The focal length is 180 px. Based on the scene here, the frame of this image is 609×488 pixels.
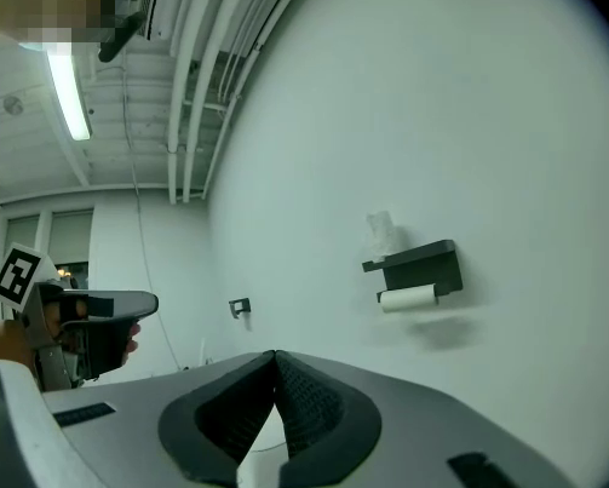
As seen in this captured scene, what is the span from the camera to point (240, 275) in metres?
1.220

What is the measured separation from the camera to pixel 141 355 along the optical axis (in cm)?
121.8

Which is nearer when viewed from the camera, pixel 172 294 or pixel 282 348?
pixel 282 348

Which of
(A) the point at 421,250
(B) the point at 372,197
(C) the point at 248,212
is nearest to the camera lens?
(A) the point at 421,250

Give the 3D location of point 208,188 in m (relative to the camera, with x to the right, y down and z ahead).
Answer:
(-1.146, -0.711, 2.036)

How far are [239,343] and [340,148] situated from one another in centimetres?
153.4

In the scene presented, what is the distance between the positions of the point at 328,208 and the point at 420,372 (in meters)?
0.505

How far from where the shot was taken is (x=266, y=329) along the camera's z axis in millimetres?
925

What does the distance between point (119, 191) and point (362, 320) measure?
2.863 m

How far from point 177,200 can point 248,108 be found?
61.77 inches

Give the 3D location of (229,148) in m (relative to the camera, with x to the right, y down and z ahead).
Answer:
(-0.607, -0.827, 1.401)

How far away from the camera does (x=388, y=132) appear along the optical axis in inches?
16.08

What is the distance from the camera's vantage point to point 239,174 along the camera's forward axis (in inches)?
47.53

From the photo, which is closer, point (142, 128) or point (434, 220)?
point (434, 220)

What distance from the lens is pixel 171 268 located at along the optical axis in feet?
5.625

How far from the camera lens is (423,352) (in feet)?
1.116

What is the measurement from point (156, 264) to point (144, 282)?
0.246 meters

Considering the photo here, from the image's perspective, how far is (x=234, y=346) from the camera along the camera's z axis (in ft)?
4.836

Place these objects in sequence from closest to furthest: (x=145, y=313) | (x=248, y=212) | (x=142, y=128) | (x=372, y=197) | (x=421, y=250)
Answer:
(x=145, y=313) → (x=421, y=250) → (x=372, y=197) → (x=248, y=212) → (x=142, y=128)

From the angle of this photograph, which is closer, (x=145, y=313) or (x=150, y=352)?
(x=145, y=313)

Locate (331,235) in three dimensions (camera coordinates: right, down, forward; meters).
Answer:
(0.082, -0.027, 0.572)

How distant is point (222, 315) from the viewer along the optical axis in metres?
1.788

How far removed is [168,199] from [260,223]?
1846 mm
